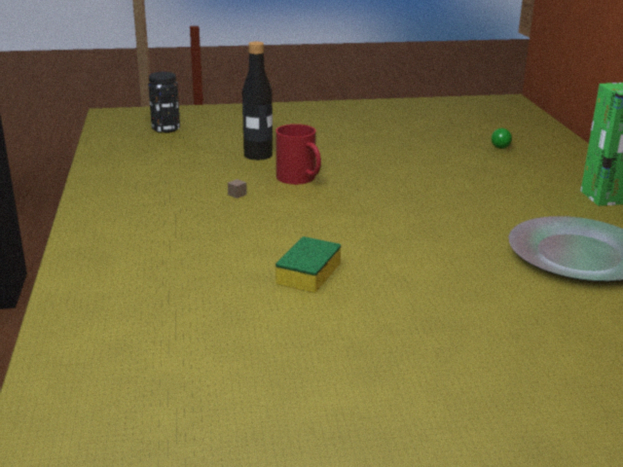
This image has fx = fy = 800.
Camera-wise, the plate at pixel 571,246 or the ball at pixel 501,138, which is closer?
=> plate
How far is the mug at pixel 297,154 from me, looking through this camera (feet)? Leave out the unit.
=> 4.9
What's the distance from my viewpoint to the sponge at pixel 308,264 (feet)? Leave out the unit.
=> 3.8
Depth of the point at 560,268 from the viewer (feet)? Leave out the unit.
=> 3.9
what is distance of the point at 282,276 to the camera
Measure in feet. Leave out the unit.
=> 3.8
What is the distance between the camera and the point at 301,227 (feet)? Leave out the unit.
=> 4.4
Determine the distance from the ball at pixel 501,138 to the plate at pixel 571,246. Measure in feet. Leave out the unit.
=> 1.5
